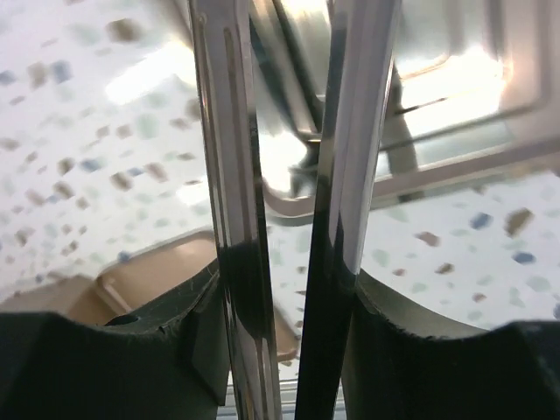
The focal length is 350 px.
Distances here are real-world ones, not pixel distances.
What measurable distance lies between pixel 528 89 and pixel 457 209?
0.093 metres

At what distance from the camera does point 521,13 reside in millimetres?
195

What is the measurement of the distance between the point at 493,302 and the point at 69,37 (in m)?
0.409

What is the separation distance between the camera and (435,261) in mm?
295

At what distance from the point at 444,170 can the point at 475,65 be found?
0.072 meters

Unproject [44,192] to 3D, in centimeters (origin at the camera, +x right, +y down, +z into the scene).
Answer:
(-24.5, -2.4, 34.3)

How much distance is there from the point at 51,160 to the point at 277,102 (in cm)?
22.8

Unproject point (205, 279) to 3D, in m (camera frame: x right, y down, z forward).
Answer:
(-0.025, 0.020, 0.106)

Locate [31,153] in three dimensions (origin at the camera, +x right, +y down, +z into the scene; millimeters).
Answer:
(-241, -58, 320)

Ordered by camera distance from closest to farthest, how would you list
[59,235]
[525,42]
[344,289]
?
[344,289] → [525,42] → [59,235]

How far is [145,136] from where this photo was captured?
28.6 cm

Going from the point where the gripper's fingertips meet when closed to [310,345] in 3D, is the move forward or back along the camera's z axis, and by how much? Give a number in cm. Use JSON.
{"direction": "back", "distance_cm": 5.4}

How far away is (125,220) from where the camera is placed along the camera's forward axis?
1.120ft

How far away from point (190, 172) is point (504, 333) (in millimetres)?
285

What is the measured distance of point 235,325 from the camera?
94 millimetres

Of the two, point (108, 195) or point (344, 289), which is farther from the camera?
point (108, 195)

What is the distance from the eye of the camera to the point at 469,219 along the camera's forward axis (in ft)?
0.878

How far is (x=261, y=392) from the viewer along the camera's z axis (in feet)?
0.336

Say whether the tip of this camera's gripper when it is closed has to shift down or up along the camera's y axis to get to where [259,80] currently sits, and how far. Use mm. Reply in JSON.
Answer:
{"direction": "up", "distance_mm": 113}

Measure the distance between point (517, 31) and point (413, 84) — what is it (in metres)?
0.062

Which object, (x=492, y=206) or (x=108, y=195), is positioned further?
(x=108, y=195)

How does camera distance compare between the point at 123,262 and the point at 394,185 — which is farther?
the point at 123,262

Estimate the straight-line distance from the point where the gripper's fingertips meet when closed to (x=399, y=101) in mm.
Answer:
149

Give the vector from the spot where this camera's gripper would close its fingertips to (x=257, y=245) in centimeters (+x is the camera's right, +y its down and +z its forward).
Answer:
(-0.6, -1.0, -6.1)

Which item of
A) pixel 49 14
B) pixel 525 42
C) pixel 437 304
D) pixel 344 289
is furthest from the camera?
pixel 437 304

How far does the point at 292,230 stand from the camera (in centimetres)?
30.7

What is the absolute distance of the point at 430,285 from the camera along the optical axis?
0.309m
